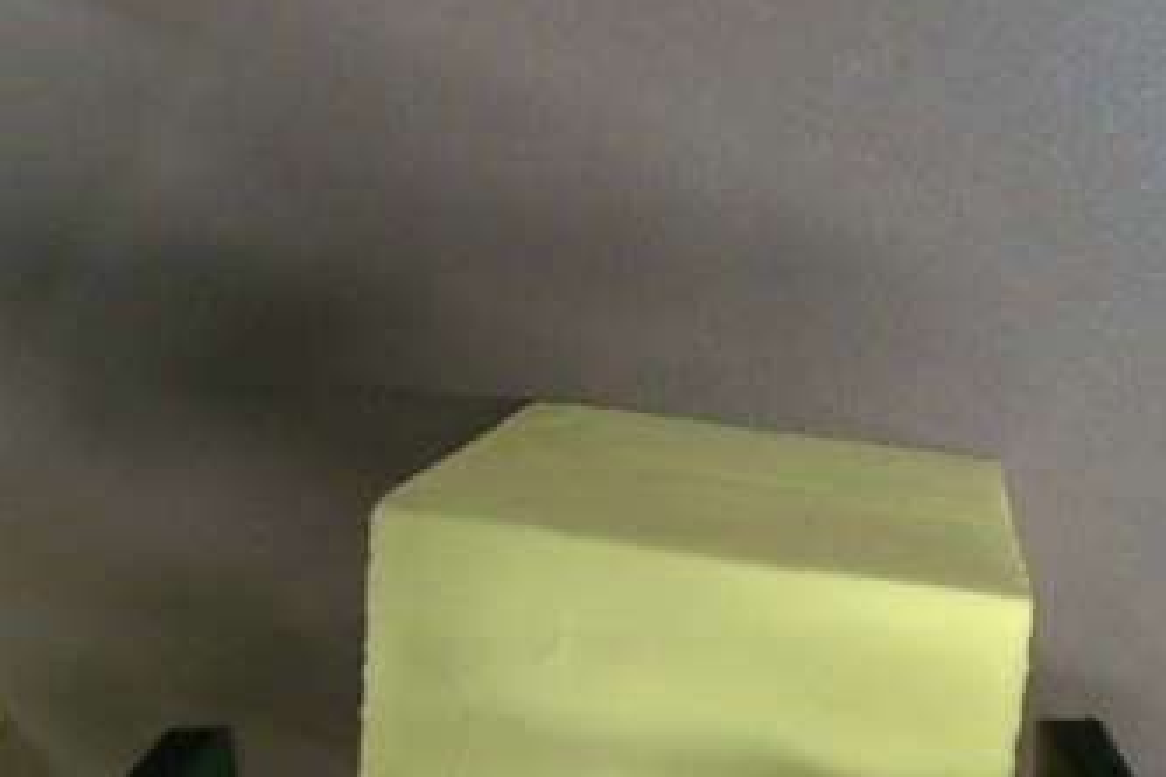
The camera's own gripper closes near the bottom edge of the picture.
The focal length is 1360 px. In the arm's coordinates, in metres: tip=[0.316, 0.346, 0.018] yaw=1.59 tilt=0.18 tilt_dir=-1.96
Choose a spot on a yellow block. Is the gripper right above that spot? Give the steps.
Yellow block: pixel (695, 750)
Going straight down, the gripper lands at: (639, 743)
Offset right in the picture ≈ 0.014 m
Offset up in the picture ≈ 0.014 m
Picture right, in the arm's axes = (cos(yaw), sin(yaw)) = (cos(1.59), sin(1.59)) = (-0.019, 1.000)
Picture up, in the arm's axes = (-sin(yaw), cos(yaw)) = (-1.000, -0.019)
Move = offset right * picture right + offset up * picture up = 0.014 * (-0.019, 1.000) + 0.014 * (-1.000, -0.019) = (-0.014, 0.014) m
New position = tip + move = (0.316, 0.346) + (-0.014, 0.014) = (0.302, 0.360) m
Distance to move = sqrt((-0.014)^2 + 0.014^2) = 0.01980 m
Lined up (within 0.02 m)? 0.01980 < 0.02, so yes
